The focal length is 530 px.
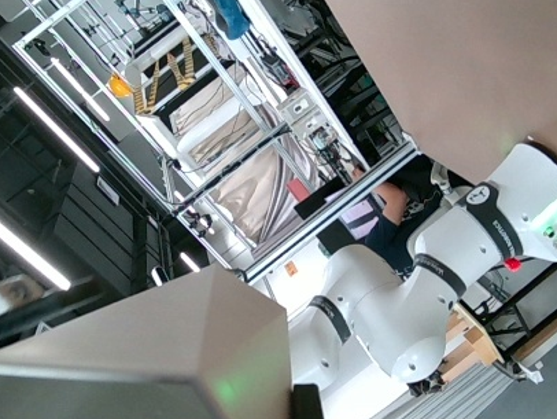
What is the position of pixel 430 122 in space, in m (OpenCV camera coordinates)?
(0.366, -0.208, 1.255)

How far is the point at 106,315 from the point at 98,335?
19mm

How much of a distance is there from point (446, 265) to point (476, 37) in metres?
0.349

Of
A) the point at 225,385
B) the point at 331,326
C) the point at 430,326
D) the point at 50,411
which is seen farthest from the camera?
the point at 331,326

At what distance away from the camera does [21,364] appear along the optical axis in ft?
0.418

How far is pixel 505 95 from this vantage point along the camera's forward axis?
0.795 meters

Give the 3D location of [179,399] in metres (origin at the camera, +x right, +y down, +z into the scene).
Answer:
(-0.033, 0.063, 0.178)

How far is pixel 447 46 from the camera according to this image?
86.5 cm

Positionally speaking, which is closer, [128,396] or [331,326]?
[128,396]

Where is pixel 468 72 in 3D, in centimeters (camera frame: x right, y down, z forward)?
(31.7, -22.9, 86.3)

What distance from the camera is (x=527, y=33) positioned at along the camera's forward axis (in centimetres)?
62.9

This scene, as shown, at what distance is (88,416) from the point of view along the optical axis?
161 mm

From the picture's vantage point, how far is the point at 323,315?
895 mm

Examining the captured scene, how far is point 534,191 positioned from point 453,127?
0.367 meters

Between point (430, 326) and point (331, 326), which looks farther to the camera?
point (331, 326)

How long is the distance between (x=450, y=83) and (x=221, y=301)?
2.970 ft

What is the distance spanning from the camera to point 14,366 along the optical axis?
0.417ft

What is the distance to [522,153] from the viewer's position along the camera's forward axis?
2.689 ft

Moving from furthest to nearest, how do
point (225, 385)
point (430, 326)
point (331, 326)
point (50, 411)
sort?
point (331, 326) > point (430, 326) > point (50, 411) > point (225, 385)

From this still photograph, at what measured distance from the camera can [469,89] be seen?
2.969ft

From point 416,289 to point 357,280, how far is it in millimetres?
103

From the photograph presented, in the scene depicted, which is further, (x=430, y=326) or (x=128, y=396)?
(x=430, y=326)

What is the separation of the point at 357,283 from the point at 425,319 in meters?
0.129
